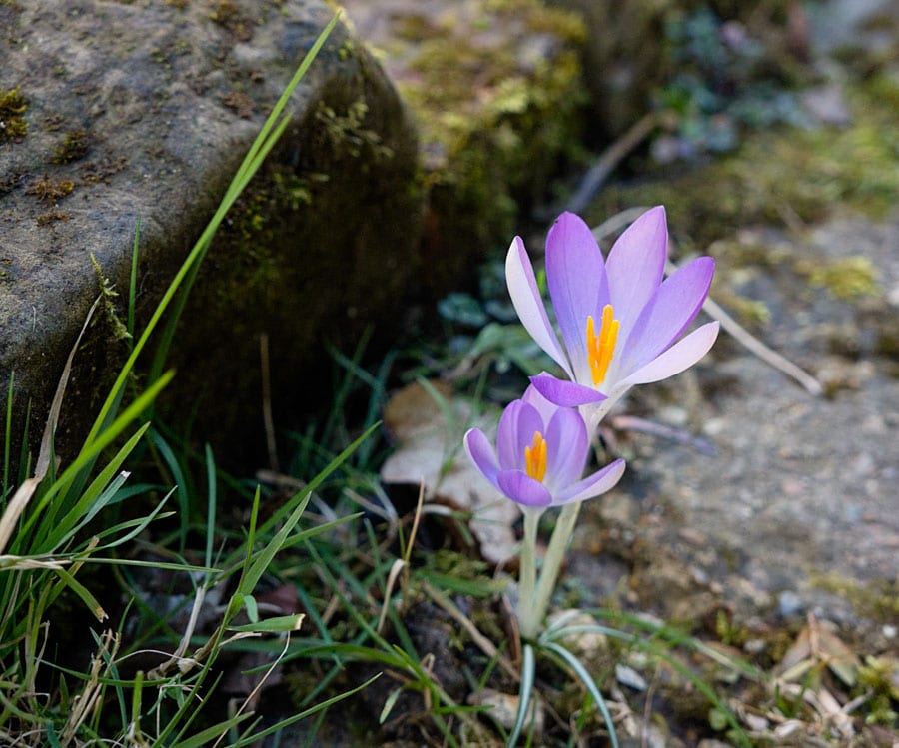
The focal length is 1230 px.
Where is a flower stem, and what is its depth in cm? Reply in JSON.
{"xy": [554, 558], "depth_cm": 30.8}
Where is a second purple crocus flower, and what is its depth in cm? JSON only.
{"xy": [540, 454], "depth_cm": 28.1}
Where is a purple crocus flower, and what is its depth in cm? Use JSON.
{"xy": [611, 310], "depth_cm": 27.4}
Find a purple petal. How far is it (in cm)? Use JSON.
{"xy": [574, 281], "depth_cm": 27.8}
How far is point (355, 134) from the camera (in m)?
0.359
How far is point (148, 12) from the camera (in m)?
0.328
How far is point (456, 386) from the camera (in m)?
0.417
